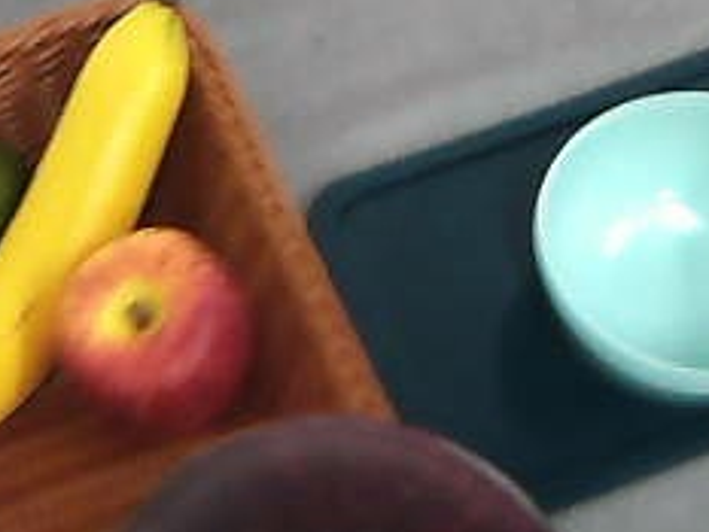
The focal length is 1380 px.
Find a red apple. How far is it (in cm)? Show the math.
Position in the image: (156, 314)
Opposite edges: (88, 261), (230, 403)
Size in pixels = sqrt((230 - 88)**2 + (403 - 261)**2) = 201 px
Real size ~ 7.0 cm
Distance = focal length * real size / size in pixels = 1380 * 7.0 / 201 = 48.1 cm
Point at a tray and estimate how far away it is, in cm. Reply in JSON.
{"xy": [424, 235], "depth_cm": 57.6}
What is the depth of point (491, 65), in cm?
61.7
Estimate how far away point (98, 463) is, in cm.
52.0
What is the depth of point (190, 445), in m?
0.521
